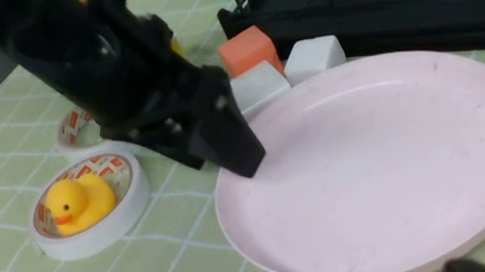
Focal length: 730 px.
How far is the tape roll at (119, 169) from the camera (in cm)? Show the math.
Physical size ≈ 8.7 cm
Opposite edges: (37, 242), (141, 169)
Size in pixels = √((141 - 37)² + (242 - 169)²) = 127 px
Depth = focal length × physical size / size in pixels = 730 × 8.7 / 127 = 50.0 cm
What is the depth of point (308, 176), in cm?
46.5
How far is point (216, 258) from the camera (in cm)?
44.8
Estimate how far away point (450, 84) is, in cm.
46.8
